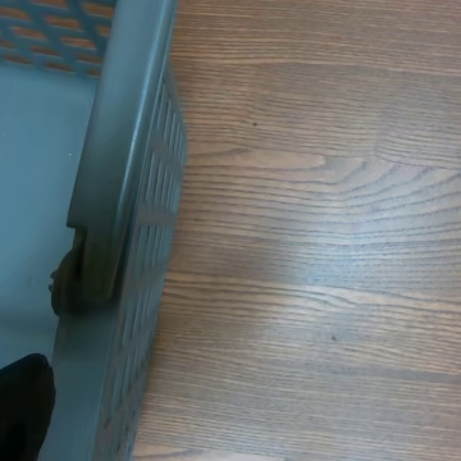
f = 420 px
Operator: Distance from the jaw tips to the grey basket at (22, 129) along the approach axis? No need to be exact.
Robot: Approximately 0.32 meters
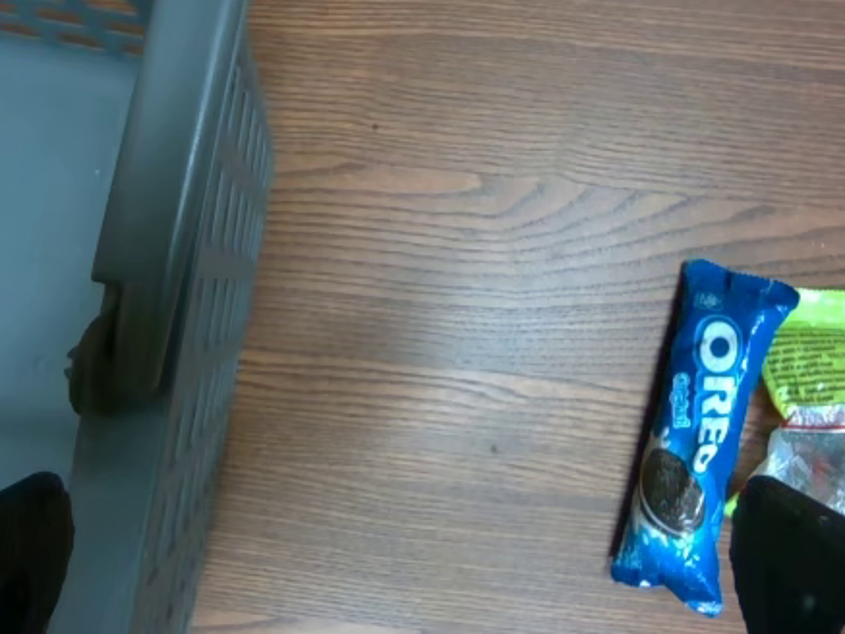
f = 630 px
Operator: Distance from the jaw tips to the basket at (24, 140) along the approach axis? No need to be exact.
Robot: Approximately 0.31 meters
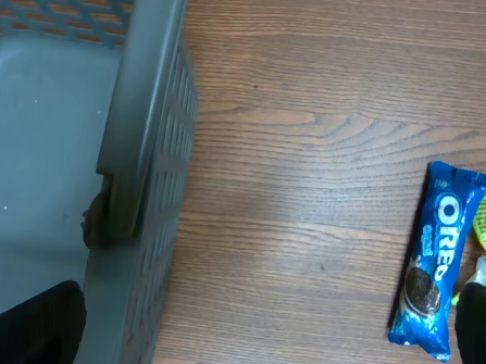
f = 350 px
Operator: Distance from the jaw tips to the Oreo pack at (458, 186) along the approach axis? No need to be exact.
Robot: Approximately 0.25 meters
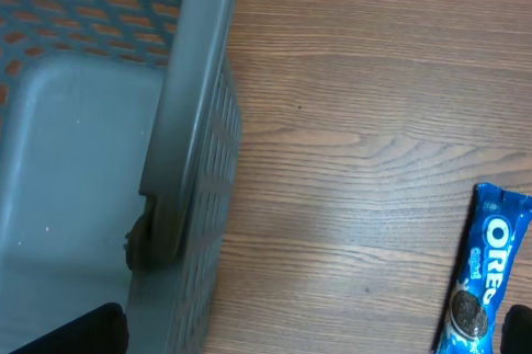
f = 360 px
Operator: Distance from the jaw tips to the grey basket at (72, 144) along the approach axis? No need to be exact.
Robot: Approximately 0.30 meters
